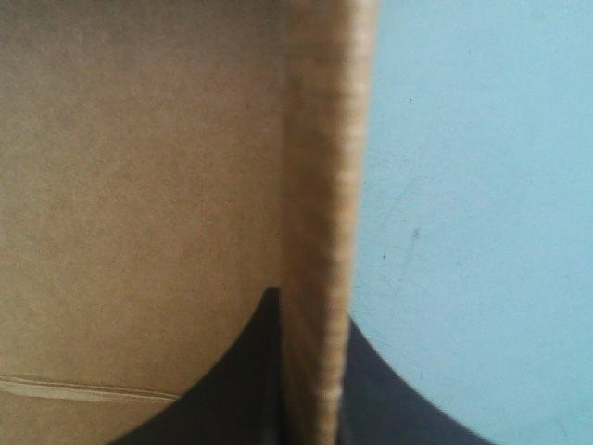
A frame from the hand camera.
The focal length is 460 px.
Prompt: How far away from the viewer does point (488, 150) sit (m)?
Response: 0.454 m

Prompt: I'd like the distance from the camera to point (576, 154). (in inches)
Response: 17.5 in

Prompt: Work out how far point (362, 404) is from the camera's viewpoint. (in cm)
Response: 7.0 cm

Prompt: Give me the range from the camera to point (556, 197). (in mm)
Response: 433 mm

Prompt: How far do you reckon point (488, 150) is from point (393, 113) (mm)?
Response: 100 mm

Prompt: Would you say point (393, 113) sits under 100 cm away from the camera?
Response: yes

